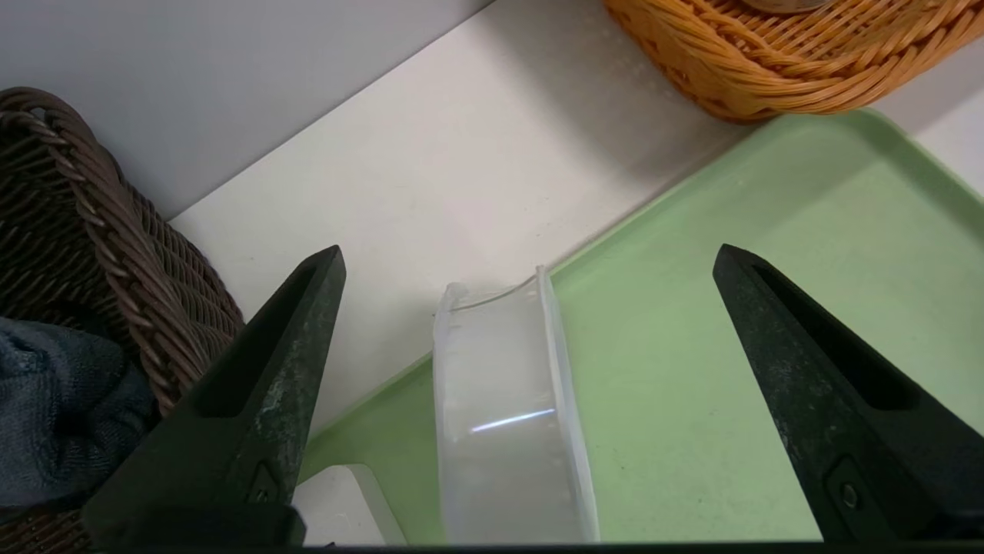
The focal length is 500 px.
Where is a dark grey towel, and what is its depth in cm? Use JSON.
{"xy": [77, 398], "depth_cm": 17.2}
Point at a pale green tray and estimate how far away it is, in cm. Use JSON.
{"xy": [825, 195], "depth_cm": 23.6}
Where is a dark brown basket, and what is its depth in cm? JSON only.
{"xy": [59, 264], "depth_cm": 25.9}
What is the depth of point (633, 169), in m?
0.260
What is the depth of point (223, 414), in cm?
7.5
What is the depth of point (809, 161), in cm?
24.1
